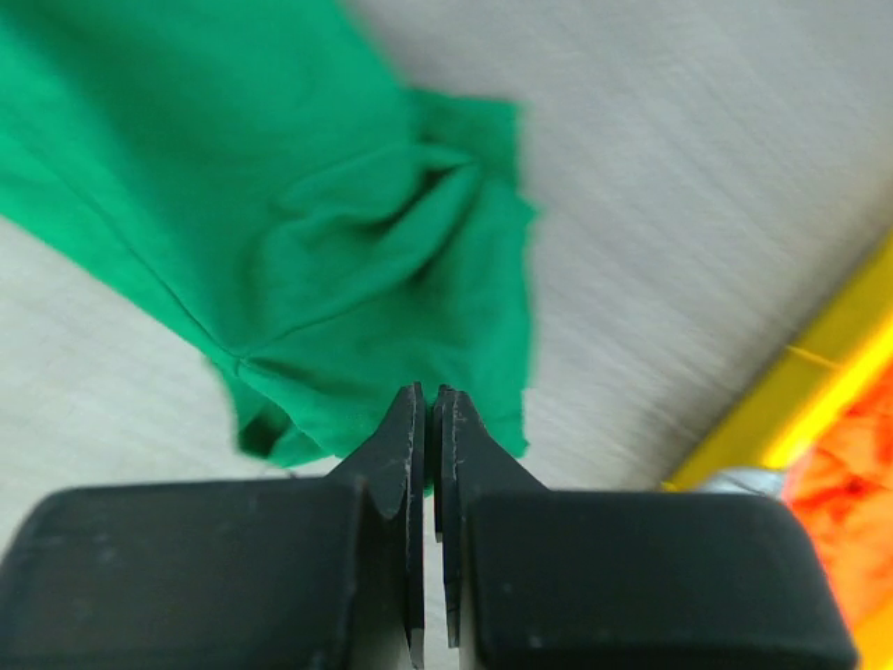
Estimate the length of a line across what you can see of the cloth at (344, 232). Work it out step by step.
True size ≈ 25.1 cm
Opposite edges: (32, 232), (526, 232)
Size in the image = 526 - 32 = 494 px
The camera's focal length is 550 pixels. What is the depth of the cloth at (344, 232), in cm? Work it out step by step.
Distance from the camera = focal length * true size / size in the image = 550 * 25.1 / 494 = 27.9 cm
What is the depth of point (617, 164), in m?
0.31
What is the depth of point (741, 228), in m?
0.34
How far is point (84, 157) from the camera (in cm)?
25.3
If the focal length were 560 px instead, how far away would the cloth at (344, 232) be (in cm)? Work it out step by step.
Distance from the camera = focal length * true size / size in the image = 560 * 25.1 / 494 = 28.5 cm
